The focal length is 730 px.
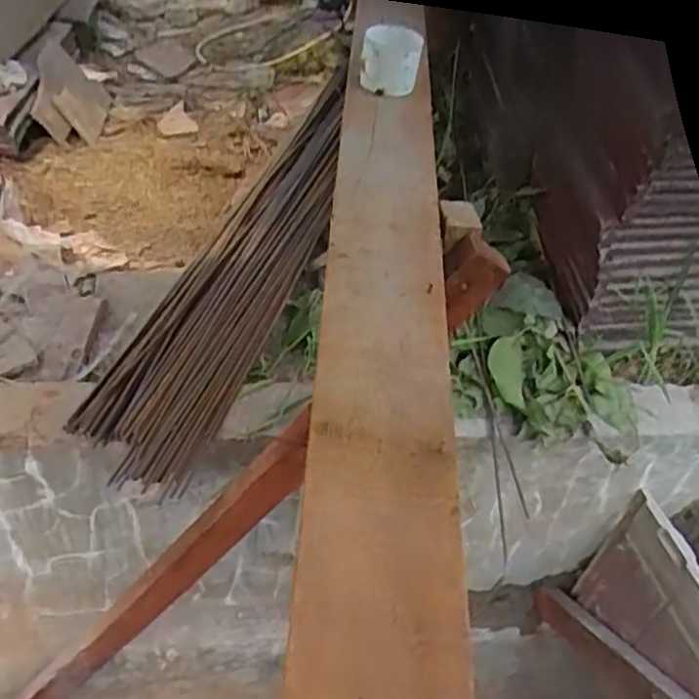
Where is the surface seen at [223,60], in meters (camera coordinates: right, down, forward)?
(-0.345, -0.790, 2.005)

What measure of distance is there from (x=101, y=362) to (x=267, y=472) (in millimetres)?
396

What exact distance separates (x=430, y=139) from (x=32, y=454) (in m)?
0.724

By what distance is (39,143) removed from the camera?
5.317 feet

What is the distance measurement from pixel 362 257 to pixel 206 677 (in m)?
1.038

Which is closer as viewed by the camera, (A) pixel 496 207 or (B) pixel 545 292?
(B) pixel 545 292

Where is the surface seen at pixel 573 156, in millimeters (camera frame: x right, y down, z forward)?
(469, -404, 1538)

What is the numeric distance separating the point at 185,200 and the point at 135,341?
441mm

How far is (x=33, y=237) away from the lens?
144.4cm

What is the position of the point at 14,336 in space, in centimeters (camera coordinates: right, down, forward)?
(-58.2, -2.3, 127.4)

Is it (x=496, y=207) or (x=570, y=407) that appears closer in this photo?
(x=570, y=407)

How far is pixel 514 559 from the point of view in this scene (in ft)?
4.691

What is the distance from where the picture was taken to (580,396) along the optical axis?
1.191 m

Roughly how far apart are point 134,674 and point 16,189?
1.051m

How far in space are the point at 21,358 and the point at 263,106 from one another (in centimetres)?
99.3

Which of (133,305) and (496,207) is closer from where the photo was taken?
(133,305)

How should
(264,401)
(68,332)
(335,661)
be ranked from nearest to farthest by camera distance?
(335,661) < (264,401) < (68,332)

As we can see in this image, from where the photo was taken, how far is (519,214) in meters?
1.586

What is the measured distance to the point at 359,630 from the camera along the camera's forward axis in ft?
1.499

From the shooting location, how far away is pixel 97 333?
4.213 feet

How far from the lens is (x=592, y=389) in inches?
47.38

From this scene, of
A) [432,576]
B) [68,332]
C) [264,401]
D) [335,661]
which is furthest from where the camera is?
[68,332]

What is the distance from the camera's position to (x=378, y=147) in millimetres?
953
